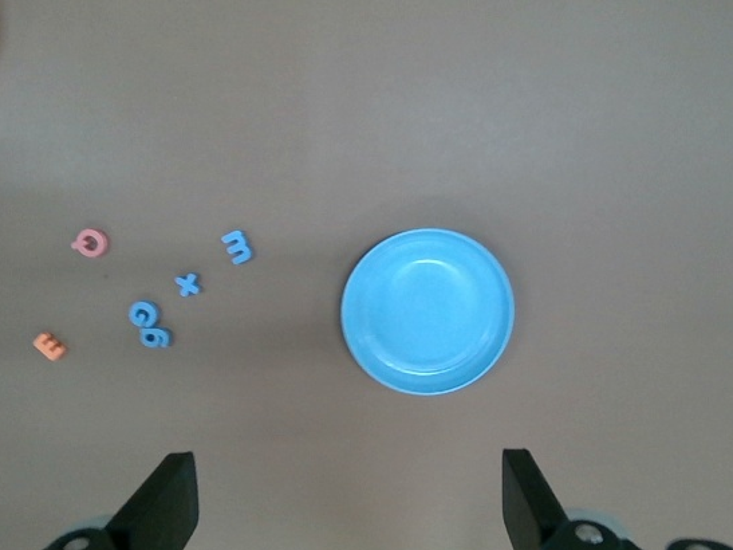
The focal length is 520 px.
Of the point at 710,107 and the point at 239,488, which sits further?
the point at 239,488

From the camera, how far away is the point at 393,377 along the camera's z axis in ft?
2.035

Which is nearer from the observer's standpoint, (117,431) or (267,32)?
(267,32)

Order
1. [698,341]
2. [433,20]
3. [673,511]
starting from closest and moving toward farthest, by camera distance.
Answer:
[433,20] → [698,341] → [673,511]

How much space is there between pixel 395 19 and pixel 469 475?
0.551 meters

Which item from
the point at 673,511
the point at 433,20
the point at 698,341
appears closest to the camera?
the point at 433,20

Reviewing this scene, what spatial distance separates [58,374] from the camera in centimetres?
65.2

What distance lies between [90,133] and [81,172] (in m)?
0.046

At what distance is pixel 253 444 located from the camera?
0.658 m

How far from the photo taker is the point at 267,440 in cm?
65.6

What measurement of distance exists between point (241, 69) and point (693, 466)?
0.731 m

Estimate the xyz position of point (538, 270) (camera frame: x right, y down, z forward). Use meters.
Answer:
(0.203, -0.006, 0.606)

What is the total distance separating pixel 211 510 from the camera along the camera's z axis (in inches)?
26.61

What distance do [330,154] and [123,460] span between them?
1.528 feet

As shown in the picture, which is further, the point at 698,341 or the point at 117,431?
the point at 117,431

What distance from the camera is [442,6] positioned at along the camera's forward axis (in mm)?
560

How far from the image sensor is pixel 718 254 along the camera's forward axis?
59.4 cm

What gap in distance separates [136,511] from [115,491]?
26.01 inches

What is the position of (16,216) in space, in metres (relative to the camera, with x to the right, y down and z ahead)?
(-0.412, -0.069, 0.620)

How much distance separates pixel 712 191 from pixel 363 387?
1.543ft

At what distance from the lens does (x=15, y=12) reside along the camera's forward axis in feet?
1.901

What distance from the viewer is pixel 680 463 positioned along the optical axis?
25.25 inches

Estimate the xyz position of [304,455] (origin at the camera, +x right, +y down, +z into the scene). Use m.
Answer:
(-0.077, 0.227, 0.658)
